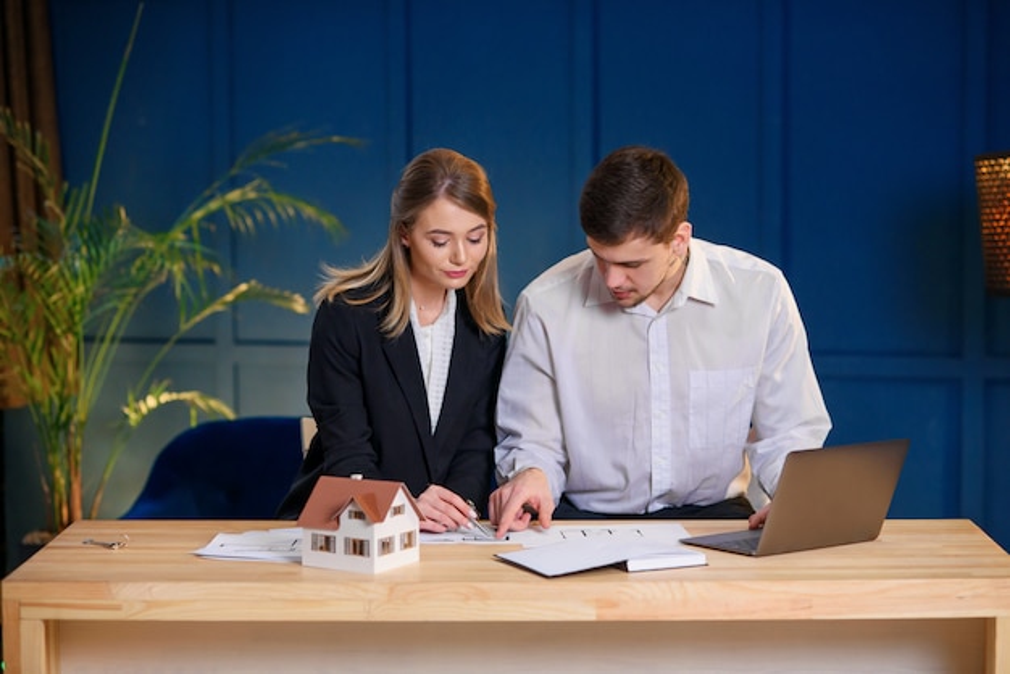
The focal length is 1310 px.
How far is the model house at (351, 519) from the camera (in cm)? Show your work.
Opposite edges: (297, 524), (420, 524)
Physical size ≈ 20.0 cm
Size in pixels = 420 - 297 = 123 px
Distance = focal length · physical size / size in pixels = 1310 · 20.0 / 123 = 213.0 cm
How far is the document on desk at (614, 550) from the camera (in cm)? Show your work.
Opposite edges: (494, 556), (682, 544)
Physical size ≈ 32.2 cm
Size in pixels = √((682 - 494)² + (556 - 544)²) = 188 px
Distance = focal length · physical size / size in pixels = 1310 · 32.2 / 188 = 224.4 cm
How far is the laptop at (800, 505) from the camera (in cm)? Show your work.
Opposite edges: (683, 540), (888, 512)
Physical size ≈ 35.4 cm
Size in pixels = √((888 - 683)² + (540 - 512)²) = 207 px
Distance = focal length · physical size / size in pixels = 1310 · 35.4 / 207 = 224.0 cm
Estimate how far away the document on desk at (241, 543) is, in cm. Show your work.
Opposite edges: (195, 551), (301, 553)
Physical size ≈ 18.7 cm
Size in pixels = √((301 - 195)² + (553 - 551)²) = 106 px
Distance = focal length · physical size / size in pixels = 1310 · 18.7 / 106 = 231.1 cm
